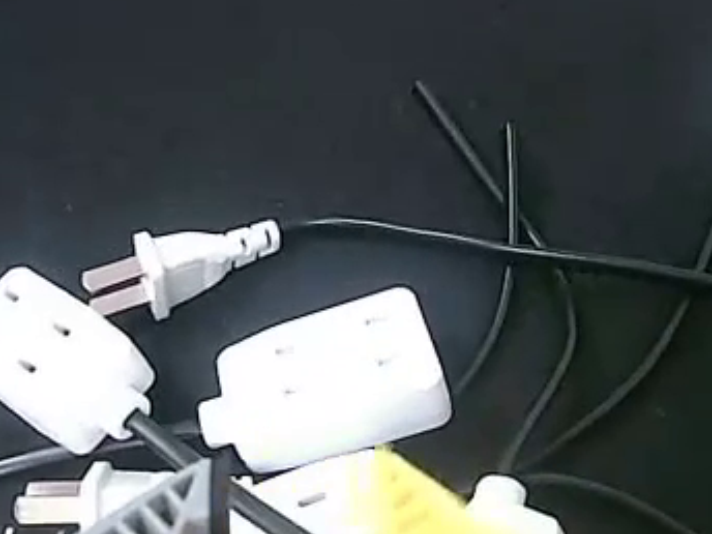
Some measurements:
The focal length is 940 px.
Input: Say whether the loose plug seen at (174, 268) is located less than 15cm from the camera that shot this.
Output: No.
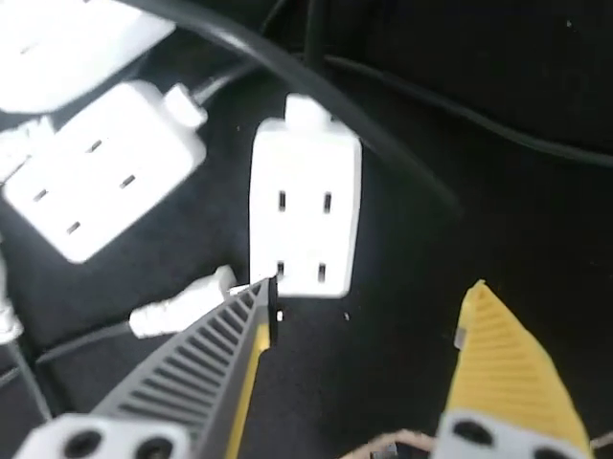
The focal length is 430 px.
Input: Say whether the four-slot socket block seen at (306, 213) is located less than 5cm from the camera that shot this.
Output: No.
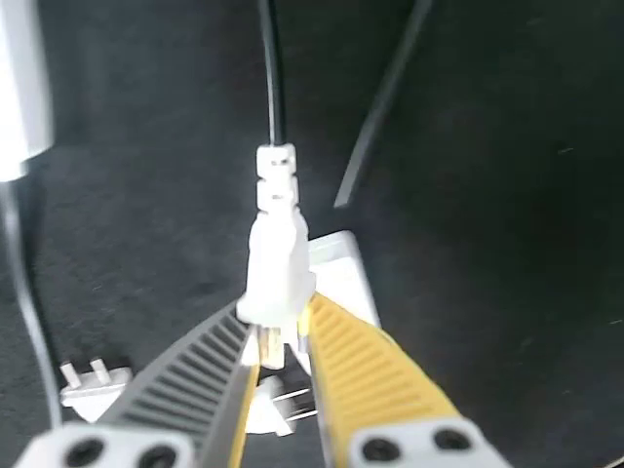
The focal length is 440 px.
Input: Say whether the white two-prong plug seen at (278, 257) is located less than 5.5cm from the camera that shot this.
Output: No.
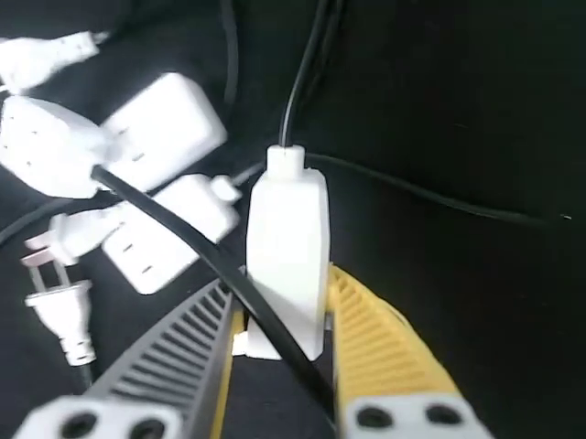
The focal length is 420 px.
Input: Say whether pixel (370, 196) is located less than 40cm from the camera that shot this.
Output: Yes.
